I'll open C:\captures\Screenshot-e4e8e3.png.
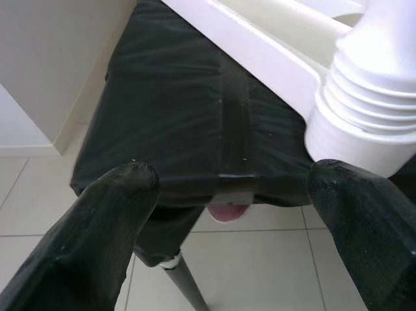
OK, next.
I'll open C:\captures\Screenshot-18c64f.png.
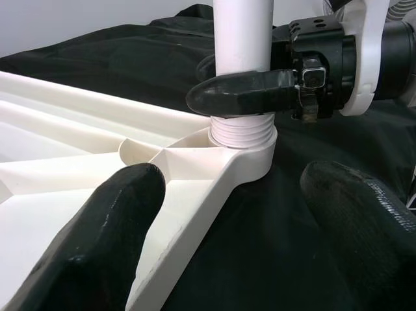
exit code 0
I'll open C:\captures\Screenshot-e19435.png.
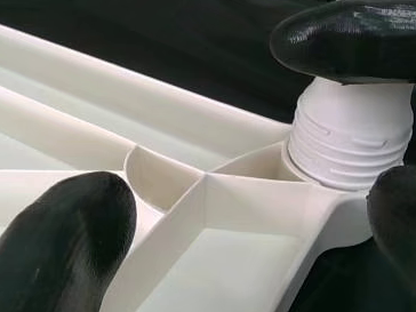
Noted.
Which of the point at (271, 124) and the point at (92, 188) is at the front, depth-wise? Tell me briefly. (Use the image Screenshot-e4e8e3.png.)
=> Going with the point at (92, 188).
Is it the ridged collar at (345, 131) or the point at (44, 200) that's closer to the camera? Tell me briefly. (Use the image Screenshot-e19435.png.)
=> I'd say the point at (44, 200).
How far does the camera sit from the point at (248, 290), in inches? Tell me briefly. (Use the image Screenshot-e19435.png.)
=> Estimated at 6.6 inches.
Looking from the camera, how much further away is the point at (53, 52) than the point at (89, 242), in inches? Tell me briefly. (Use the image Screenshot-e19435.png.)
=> Estimated 6.8 inches.
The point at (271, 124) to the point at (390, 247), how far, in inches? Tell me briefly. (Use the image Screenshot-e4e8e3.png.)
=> It comes to 7.2 inches.
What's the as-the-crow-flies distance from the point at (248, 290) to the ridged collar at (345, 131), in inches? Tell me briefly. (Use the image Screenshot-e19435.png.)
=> Approximately 2.9 inches.
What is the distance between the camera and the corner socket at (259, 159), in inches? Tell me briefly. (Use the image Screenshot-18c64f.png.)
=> About 7.9 inches.
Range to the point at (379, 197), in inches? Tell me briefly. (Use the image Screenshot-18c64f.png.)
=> 2.6 inches, roughly.
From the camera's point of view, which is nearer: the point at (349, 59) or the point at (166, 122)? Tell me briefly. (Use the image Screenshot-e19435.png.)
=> Pretty sure it's the point at (349, 59).
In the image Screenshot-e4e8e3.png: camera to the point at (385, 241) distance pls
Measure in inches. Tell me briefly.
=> 2.4 inches, roughly.
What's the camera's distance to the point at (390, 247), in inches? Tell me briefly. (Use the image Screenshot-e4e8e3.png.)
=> The camera is 2.4 inches from the point at (390, 247).
